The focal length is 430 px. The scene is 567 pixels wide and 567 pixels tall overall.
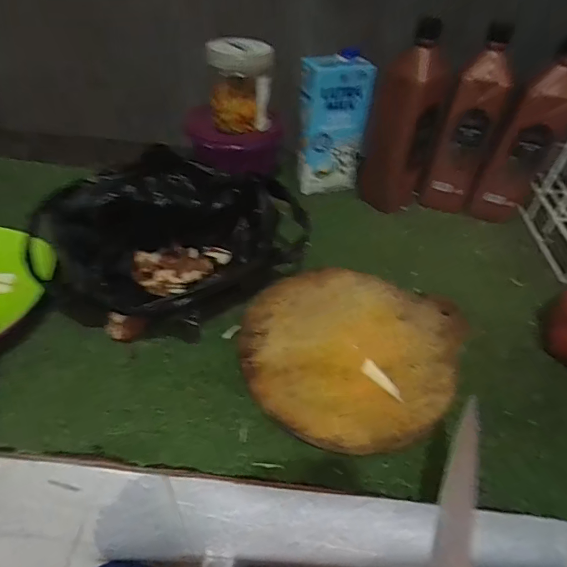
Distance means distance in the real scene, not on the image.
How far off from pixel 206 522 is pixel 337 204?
553mm

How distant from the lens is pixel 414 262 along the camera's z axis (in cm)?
67.4

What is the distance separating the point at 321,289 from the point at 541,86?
16.52 inches

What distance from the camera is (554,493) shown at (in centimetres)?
40.0

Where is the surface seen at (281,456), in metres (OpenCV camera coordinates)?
(-0.002, 0.165, 0.407)

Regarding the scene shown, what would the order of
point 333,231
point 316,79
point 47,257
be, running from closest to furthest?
point 47,257 < point 316,79 < point 333,231

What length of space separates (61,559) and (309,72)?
4.453ft

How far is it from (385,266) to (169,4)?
3.693ft

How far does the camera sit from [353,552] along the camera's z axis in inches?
20.73

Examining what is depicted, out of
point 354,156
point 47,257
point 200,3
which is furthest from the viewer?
point 200,3

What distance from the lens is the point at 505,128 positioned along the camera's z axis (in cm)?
63.0

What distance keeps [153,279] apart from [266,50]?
35.2 centimetres

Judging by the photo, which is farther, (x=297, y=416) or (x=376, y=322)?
(x=376, y=322)

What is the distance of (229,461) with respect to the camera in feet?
1.30

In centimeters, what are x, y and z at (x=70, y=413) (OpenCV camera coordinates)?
(-21.1, 12.9, 42.5)

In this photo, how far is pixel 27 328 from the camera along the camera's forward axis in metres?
0.49

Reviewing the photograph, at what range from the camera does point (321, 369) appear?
17.95 inches

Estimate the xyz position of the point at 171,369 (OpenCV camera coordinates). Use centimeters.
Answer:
(-12.1, 9.3, 46.4)

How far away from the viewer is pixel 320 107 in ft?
2.09

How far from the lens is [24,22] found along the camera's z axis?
139.9 centimetres

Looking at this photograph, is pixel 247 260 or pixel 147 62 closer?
pixel 247 260

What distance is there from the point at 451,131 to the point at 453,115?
2.3 cm

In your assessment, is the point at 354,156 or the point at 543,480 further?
the point at 354,156
